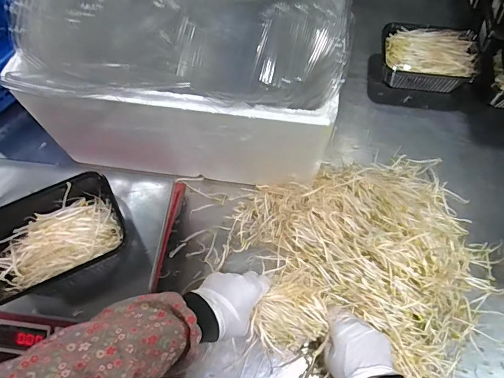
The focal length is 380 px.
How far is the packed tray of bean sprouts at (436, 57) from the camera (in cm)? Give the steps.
Edge pixels: (382, 54), (478, 63)
Real span: about 19.1 cm
Span in the image = sqrt((478 - 382)^2 + (63 - 54)^2) = 96 px
Depth = focal length * real span / span in the image = 380 * 19.1 / 96 = 75.6 cm
